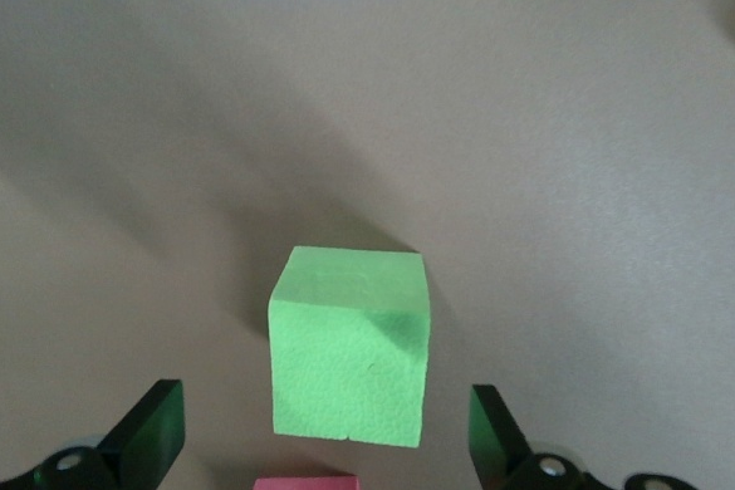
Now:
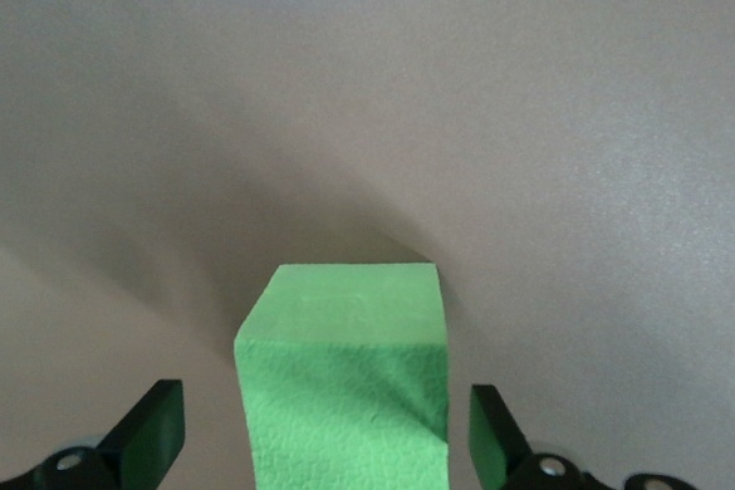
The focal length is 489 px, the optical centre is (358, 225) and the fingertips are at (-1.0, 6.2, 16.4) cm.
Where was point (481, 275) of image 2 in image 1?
[457, 266]
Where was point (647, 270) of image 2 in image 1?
[585, 271]
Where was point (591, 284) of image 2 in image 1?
[541, 279]
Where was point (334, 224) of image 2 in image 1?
[338, 214]
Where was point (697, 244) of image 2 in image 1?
[624, 253]
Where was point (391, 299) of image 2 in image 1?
[387, 279]
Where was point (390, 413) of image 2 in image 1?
[383, 363]
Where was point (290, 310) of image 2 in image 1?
[309, 282]
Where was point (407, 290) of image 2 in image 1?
[399, 273]
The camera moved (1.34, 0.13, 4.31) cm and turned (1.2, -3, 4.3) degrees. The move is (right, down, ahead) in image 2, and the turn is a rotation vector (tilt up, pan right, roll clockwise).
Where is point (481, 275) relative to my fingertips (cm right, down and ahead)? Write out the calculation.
Same point in image 1: (457, 266)
Lens distortion: small
Without the rotation = (457, 266) rotated by (-1.2, 3, -4.3) degrees = (487, 268)
Parallax in y = 268 − 275 = -7 px, too small to triangulate
Estimated depth ≈ 18.2 cm
Right of the camera = (x − centre x) × depth / focal length = (481 − 358) × 18.2 / 489 = 4.6 cm
Down from the camera = (y − centre y) × depth / focal length = (275 − 225) × 18.2 / 489 = 1.9 cm
Offset = (right, down, depth) − fingertips = (4.6, 1.9, 18.2) − (-1.0, 6.2, 16.4) = (5.6, -4.3, 1.8) cm
Is that point where the fingertips would close? no
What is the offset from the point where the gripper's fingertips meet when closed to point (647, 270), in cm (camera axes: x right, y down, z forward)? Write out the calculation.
Same point in image 1: (585, 271)
Lens distortion: small
Without the rotation = (585, 271) rotated by (-1.2, 3, -4.3) degrees = (621, 264)
Parallax in x = 621 − 647 = -26 px
Pixels from centre = 621 − 358 = 263 px
Depth = (focal length × move right − pixels from centre × move ahead) / parallax = (489 × 1.34 − 263 × 4.31) / (-26) = (655.26 − 1133.53) / (-26) = -478.27 / (-26) = 18.4 cm
Right of the camera ≈ 11.1 cm
Down from the camera ≈ 1.7 cm
Offset = (right, down, depth) − fingertips = (11.1, 1.7, 18.4) − (-1.0, 6.2, 16.4) = (12.1, -4.5, 2.0) cm
Is that point where the fingertips would close? no
